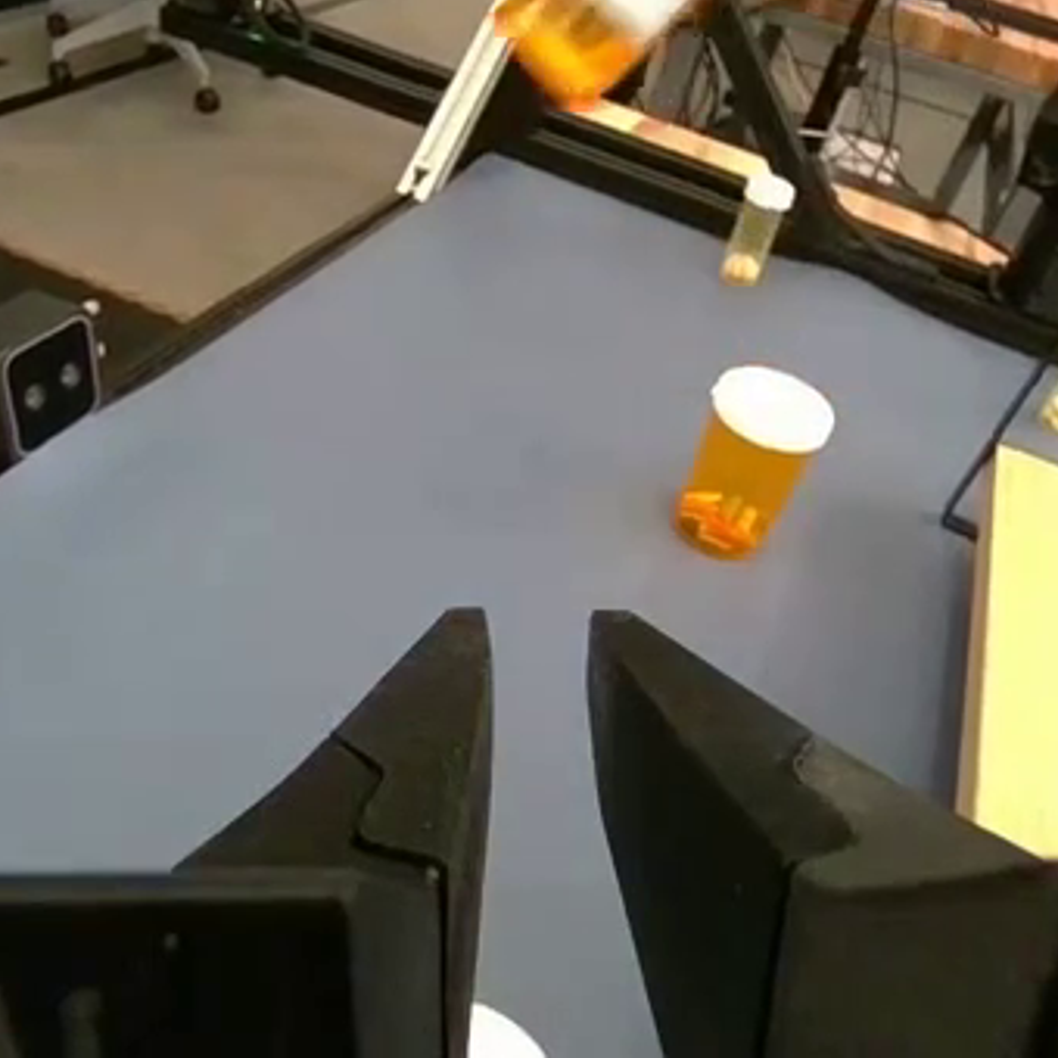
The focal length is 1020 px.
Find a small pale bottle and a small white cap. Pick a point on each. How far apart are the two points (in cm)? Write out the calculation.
Small pale bottle: pixel (770, 191), depth ≈ 57.5 cm
Small white cap: pixel (770, 406), depth ≈ 38.0 cm
Difference across the image ≈ 15.1 cm
Depth difference = 57.5 − 38.0 = 19.5 cm
Total distance = √(difference across the image² + depth difference²) = √(15.1² + 19.5²) = 24.7 cm
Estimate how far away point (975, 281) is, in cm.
64.2
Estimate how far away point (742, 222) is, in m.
0.59
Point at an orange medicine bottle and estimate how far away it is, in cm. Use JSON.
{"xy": [583, 48], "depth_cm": 28.2}
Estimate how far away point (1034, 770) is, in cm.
30.2
